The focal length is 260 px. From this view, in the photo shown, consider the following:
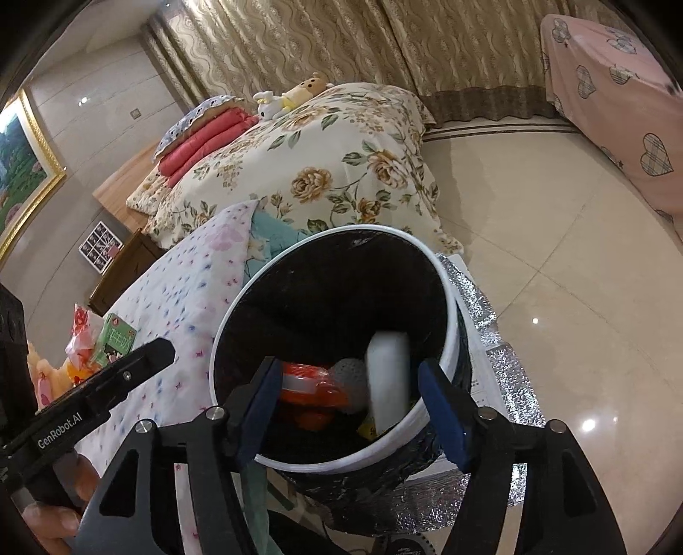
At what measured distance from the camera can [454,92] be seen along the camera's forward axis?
1.25 metres

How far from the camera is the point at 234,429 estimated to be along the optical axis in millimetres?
68

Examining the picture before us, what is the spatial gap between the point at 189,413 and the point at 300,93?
1339 mm

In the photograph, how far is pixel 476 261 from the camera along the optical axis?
2.344 feet

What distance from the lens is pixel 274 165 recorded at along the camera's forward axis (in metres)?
0.79

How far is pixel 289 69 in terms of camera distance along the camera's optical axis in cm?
135.3

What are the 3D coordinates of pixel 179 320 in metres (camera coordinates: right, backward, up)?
(-0.174, -0.232, -0.029)

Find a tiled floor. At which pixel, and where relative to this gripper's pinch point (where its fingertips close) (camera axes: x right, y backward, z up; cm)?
(555, 239), offset (66.4, -50.4, 20.7)

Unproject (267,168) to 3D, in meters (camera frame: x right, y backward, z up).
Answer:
(-0.275, -0.810, 0.430)

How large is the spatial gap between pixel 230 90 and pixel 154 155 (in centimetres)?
94.4

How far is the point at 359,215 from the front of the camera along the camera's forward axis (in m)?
0.82

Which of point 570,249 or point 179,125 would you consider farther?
point 179,125

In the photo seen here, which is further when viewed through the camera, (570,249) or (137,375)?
(570,249)

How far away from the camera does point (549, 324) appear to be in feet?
1.66

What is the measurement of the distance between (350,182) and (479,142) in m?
0.98

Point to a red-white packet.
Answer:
[81, 337]

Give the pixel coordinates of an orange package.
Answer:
(307, 384)

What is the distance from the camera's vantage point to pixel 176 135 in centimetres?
101.2

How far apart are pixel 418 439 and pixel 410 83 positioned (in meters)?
1.91

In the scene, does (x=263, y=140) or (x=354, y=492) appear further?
(x=263, y=140)
